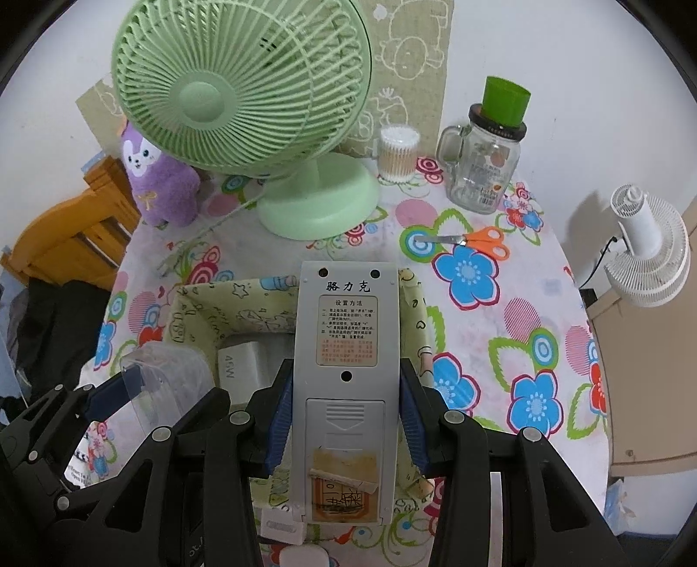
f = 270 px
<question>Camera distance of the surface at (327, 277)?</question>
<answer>about 116 millimeters</answer>
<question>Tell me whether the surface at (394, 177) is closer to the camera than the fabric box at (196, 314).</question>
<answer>no</answer>
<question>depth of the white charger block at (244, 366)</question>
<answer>about 223 millimeters</answer>
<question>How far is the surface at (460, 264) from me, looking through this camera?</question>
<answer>about 295 millimeters</answer>
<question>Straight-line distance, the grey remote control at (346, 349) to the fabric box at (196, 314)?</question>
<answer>about 164 millimeters</answer>
